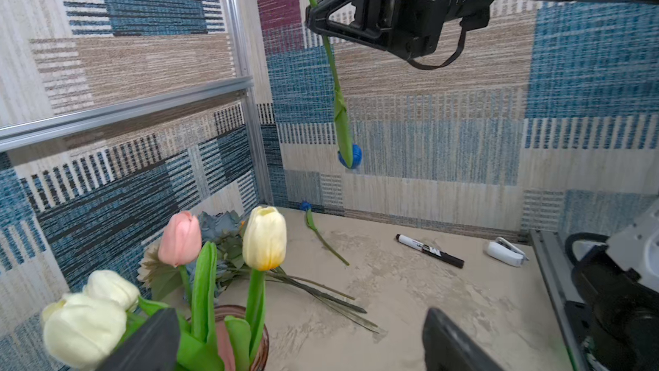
Operator: how far do I still have to push forward to be even with the pink tulip at (179, 249)
Give it in centimetres. Format: JSON
Robot: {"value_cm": 11.8}
Operator: I'm aiming for the pink tulip at (179, 249): left or right from here? Format: JSON
Robot: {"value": "left"}
Operator: Find the depth of the yellow tulip at (267, 235). Give it in centimetres. Format: JSON
Robot: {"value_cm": 20.6}
